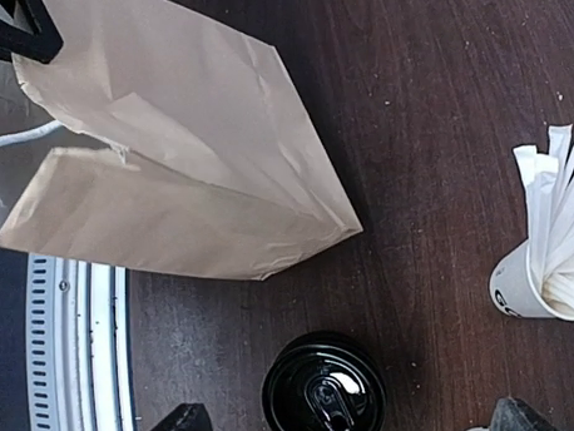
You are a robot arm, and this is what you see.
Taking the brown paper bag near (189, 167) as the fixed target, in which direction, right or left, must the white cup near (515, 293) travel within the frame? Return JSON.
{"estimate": "left"}
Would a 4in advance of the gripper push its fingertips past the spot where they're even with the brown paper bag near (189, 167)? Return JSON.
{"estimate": false}
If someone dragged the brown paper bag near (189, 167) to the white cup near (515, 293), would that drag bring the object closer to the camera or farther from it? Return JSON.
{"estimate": "farther"}
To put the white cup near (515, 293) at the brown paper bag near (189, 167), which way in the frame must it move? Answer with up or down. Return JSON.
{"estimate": "up"}
